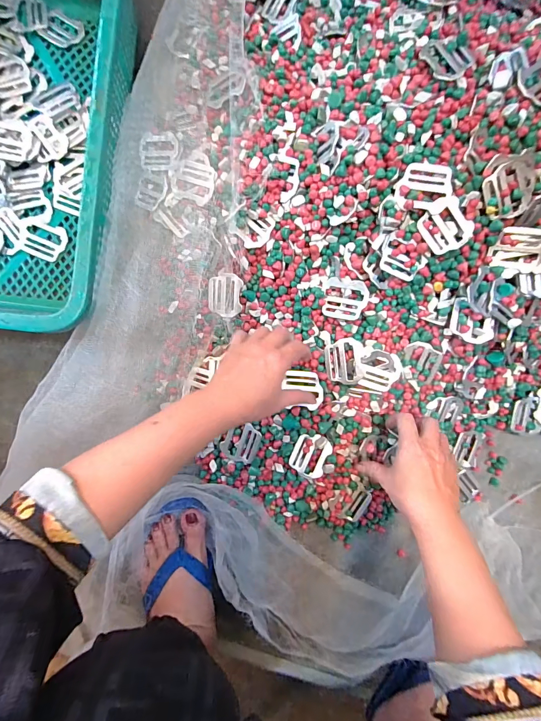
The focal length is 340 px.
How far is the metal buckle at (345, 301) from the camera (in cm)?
42.5
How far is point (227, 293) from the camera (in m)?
0.450
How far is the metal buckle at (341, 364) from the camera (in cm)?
43.1
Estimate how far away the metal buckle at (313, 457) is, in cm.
44.7
